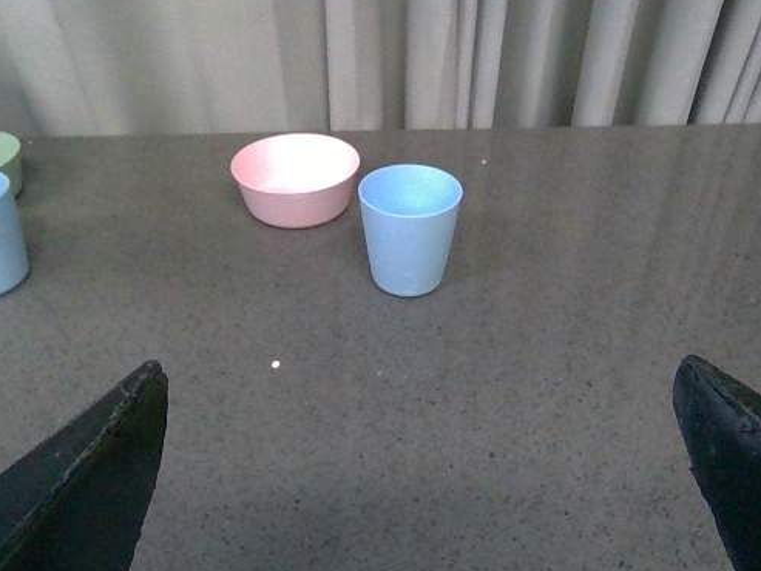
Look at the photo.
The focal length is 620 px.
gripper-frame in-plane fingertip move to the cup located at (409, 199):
0.9 inches right, 6.0 inches down
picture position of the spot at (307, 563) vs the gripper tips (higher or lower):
lower
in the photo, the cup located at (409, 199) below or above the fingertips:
above
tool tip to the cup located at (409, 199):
15.6 inches
